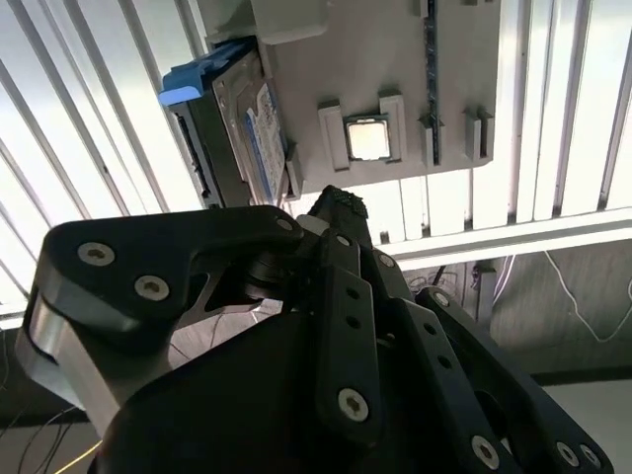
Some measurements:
- Depth to pixel x=436, y=106, please. Give it in centimeters. Round it. Tell me briefly.
- The depth is 28 cm.
- I want to know how far pixel x=189, y=231 is from the camera. Give it in centimeters. Round it. Tell me briefly.
- Somewhere near 9 cm.
- Can you tell how far pixel x=509, y=114 is from the camera (centimeters)? Round it. Tell me briefly.
- It's roughly 32 cm from the lens.
- ok so pixel x=620, y=128 and pixel x=490, y=28, which one is further away from the camera in this shot
Tell me briefly.
- Pixel x=620, y=128 is the farther one.
- From the camera's point of view, is pixel x=432, y=84 more than 19 cm away?
- Yes.
- Report the depth value at pixel x=447, y=18. Give it in centimeters. Round it. Tell me briefly.
- About 27 cm from the camera.
- Tell me how far it is between pixel x=509, y=114 and pixel x=189, y=231. Give it in centimeters. Round it. Tell me briefly.
- Just about 31 cm.
